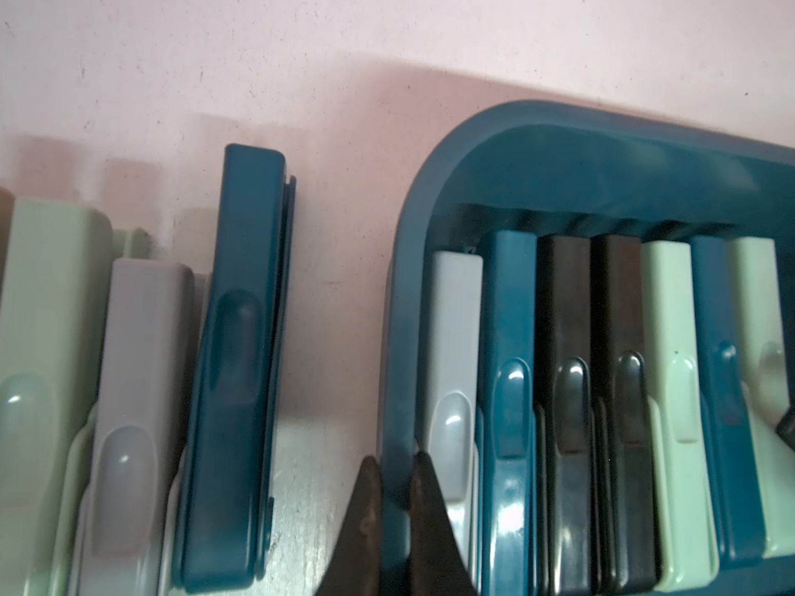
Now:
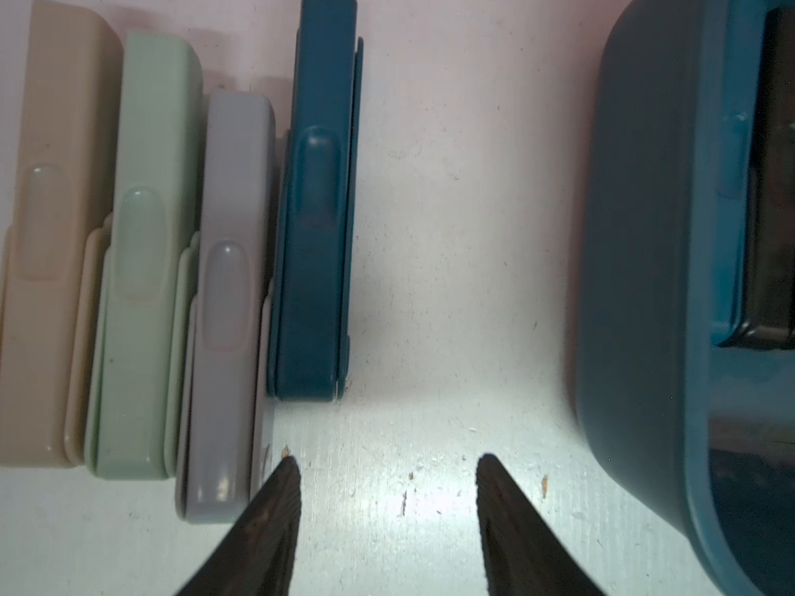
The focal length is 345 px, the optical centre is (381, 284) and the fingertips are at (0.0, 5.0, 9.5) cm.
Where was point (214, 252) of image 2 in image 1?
[111, 439]
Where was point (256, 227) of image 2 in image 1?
[163, 405]
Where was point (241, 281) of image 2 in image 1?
[142, 470]
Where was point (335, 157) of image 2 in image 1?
[257, 320]
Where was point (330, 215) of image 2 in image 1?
[249, 383]
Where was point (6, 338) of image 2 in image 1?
out of view
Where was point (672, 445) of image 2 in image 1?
out of view
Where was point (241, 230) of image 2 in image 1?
[143, 412]
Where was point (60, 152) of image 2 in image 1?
out of view
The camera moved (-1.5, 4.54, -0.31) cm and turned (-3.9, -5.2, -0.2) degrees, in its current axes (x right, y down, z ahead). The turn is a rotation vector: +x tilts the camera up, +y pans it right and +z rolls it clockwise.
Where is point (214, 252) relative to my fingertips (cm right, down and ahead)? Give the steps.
In image 1: (111, 439)
Lens distortion: small
Without the rotation = (111, 439) rotated by (3.9, 5.2, 0.2) degrees = (164, 402)
Disparity in y = 402 - 252 = 150 px
Pixels from centre = 402 - 284 = 118 px
Depth = (focal length * move down - pixels from centre * move ahead) / disparity = (345 * 4.54 - 118 * (-0.31)) / 150 = (1566.3 - (-36.58)) / 150 = 1602.88 / 150 = 10.7 cm
Right of the camera = (x - centre x) * depth / focal length = (214 - 381) * 10.7 / 345 = -5.2 cm
Down from the camera = (y - centre y) * depth / focal length = (252 - 284) * 10.7 / 345 = -1.0 cm
From the fingertips = (right, down, depth) - fingertips = (-5.2, -1.0, 10.7) - (0.0, 5.0, 9.5) = (-5.2, -6.0, 1.2) cm
Is that point where the fingertips would close? no
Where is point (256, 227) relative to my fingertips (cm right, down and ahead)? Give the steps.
In image 1: (163, 405)
Lens distortion: small
Without the rotation = (163, 405) rotated by (3.9, 5.2, 0.2) degrees = (208, 373)
Disparity in y = 373 - 227 = 146 px
Pixels from centre = 373 - 284 = 89 px
Depth = (focal length * move down - pixels from centre * move ahead) / disparity = (345 * 4.54 - 89 * (-0.31)) / 146 = (1566.3 - (-27.59)) / 146 = 1593.89 / 146 = 10.9 cm
Right of the camera = (x - centre x) * depth / focal length = (256 - 381) * 10.9 / 345 = -3.9 cm
Down from the camera = (y - centre y) * depth / focal length = (227 - 284) * 10.9 / 345 = -1.8 cm
From the fingertips = (right, down, depth) - fingertips = (-3.9, -1.8, 10.9) - (0.0, 5.0, 9.5) = (-3.9, -6.8, 1.4) cm
Is that point where the fingertips would close? no
